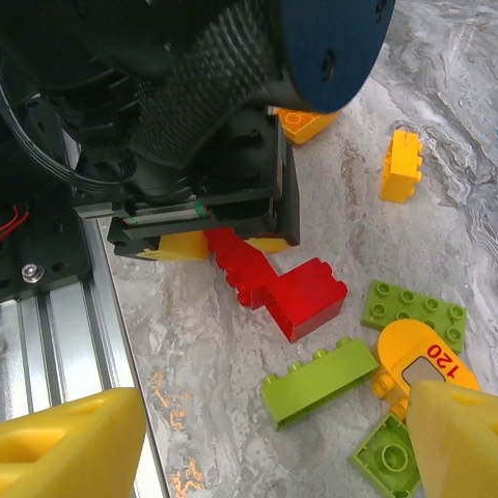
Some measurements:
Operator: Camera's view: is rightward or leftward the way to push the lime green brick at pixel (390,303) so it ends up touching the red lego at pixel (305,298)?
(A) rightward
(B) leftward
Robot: (B) leftward
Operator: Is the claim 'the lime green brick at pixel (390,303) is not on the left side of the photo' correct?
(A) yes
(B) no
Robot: (A) yes
